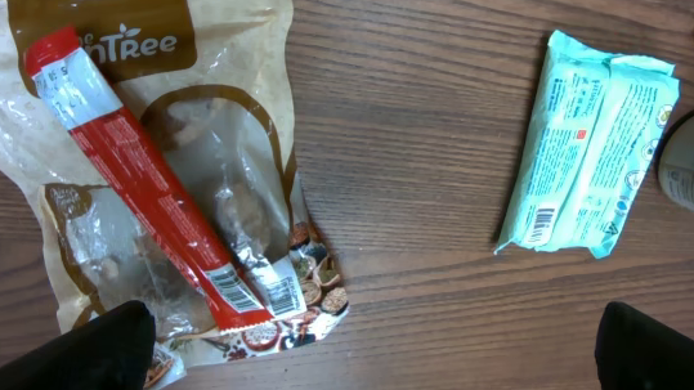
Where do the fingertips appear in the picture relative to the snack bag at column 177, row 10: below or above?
Below
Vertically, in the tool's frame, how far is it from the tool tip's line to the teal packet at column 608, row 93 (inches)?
Up 0.6 inches
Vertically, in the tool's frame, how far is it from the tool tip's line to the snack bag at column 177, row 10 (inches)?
Up 2.3 inches
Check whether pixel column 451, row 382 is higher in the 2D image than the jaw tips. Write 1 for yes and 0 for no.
0
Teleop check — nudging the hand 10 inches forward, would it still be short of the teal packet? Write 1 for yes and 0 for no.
0
